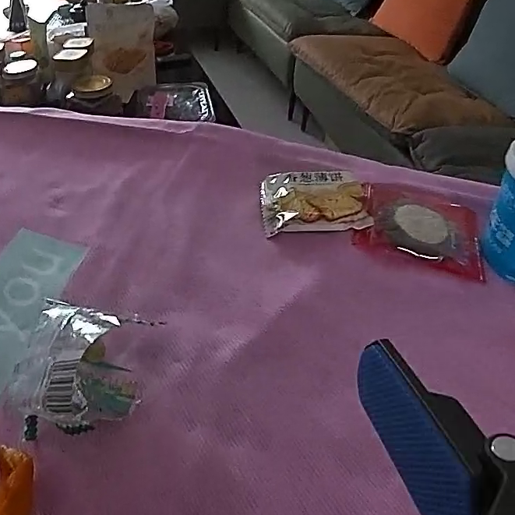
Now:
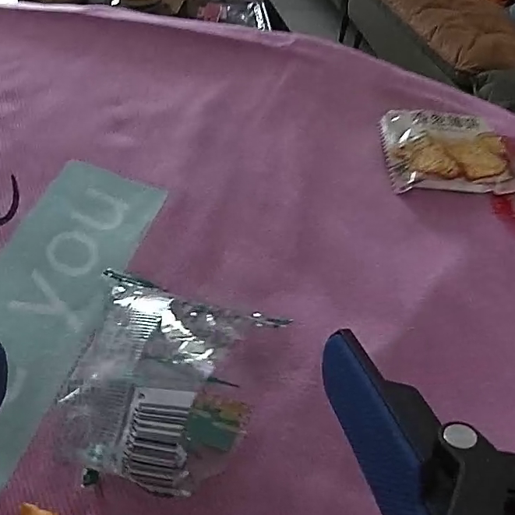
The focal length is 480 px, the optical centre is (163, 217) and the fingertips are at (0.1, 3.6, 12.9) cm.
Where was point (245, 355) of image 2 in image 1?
[139, 352]
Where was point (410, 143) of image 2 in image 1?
[281, 198]
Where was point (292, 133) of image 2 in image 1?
[187, 199]
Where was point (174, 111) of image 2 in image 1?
[100, 188]
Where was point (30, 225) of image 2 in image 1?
out of view
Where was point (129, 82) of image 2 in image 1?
[67, 168]
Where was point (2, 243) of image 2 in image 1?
out of view
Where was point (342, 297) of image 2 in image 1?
[217, 311]
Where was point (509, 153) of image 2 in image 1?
[372, 196]
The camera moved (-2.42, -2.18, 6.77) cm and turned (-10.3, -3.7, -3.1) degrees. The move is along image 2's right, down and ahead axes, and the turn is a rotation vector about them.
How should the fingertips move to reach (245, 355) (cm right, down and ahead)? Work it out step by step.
Match in image 1: (139, 352)
Lens distortion: small
Corrected for the turn = (139, 352) rotated by (10.3, 3.7, 3.1) degrees = (166, 262)
Parallax in y = 262 - 355 = -93 px
Pixels from centre = 262 - 217 = 45 px
Depth = (focal length × move down - pixels from centre × move ahead) / parallax = (480 × (-2.18) - 45 × 6.77) / (-93) = (-1046.4 - 304.65) / (-93) = -1351.05 / (-93) = 14.5 cm
Right of the camera ≈ 2.6 cm
Down from the camera ≈ 4.4 cm
From the fingertips = (right, down, depth) - fingertips = (2.6, 4.4, 14.5) - (0.1, 3.6, 12.9) = (2.5, 0.8, 1.6) cm
Would the fingertips close on that exact spot? maybe
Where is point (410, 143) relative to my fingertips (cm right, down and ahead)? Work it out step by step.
Match in image 1: (281, 198)
Lens distortion: too large to triangulate
Depth ≈ 19.8 cm
Right of the camera ≈ 11.4 cm
Down from the camera ≈ -3.4 cm
From the fingertips = (right, down, depth) - fingertips = (11.4, -3.4, 19.8) - (0.1, 3.6, 12.9) = (11.3, -7.0, 6.9) cm
Would the fingertips close on that exact spot? no
